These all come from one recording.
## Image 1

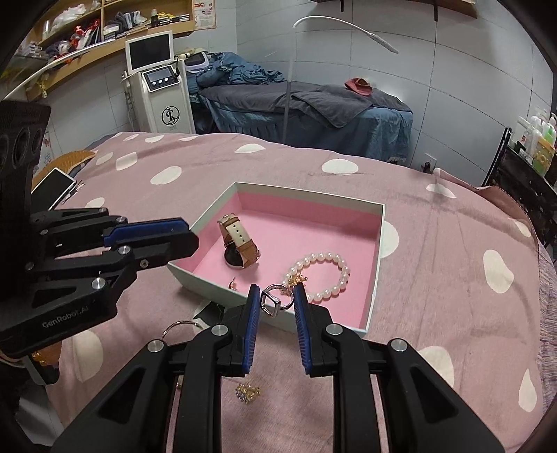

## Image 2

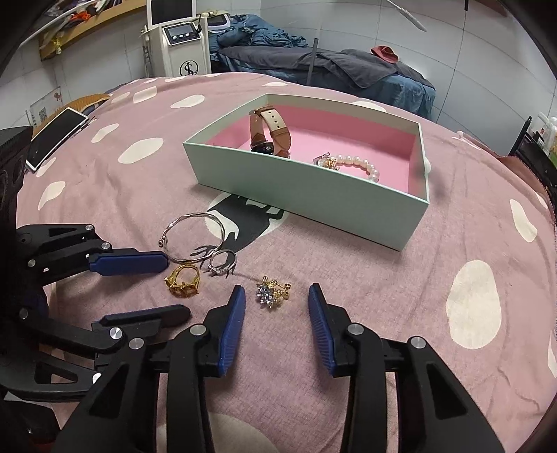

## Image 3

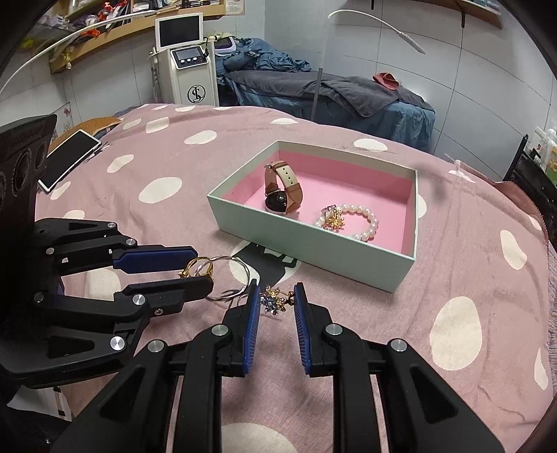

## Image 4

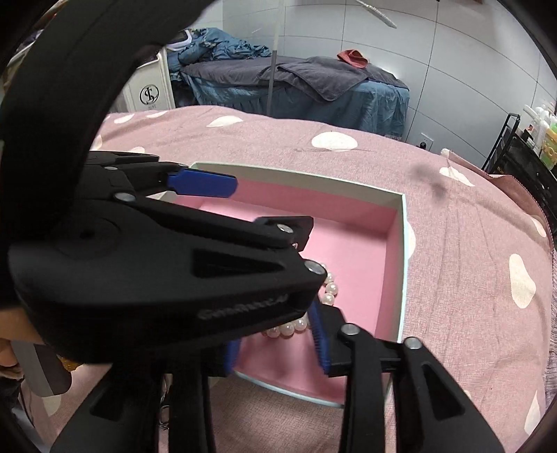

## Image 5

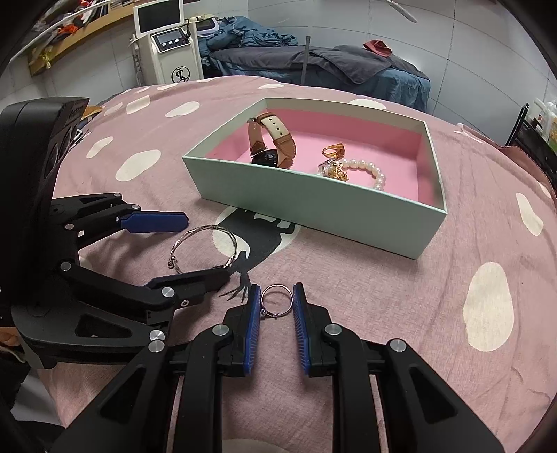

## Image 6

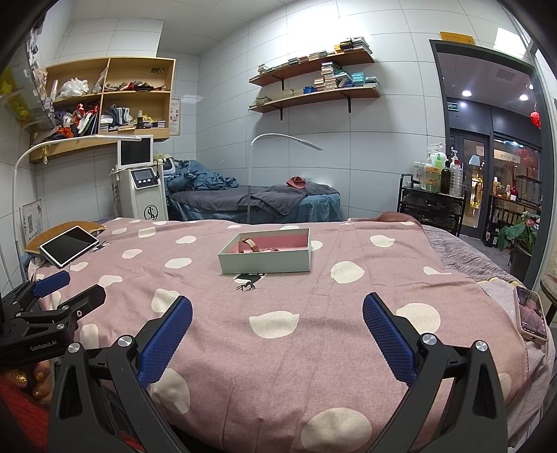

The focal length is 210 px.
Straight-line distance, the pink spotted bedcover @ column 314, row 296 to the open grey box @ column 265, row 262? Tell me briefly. 142 millimetres or so.
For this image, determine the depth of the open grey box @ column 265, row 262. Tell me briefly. Its depth is about 445 millimetres.
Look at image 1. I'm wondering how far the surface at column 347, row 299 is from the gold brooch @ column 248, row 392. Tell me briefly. approx 126 millimetres
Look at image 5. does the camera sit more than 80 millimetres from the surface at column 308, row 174 Yes
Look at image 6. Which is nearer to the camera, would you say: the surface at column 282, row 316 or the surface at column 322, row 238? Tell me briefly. Pretty sure it's the surface at column 282, row 316.
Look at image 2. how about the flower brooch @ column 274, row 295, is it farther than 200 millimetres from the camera No
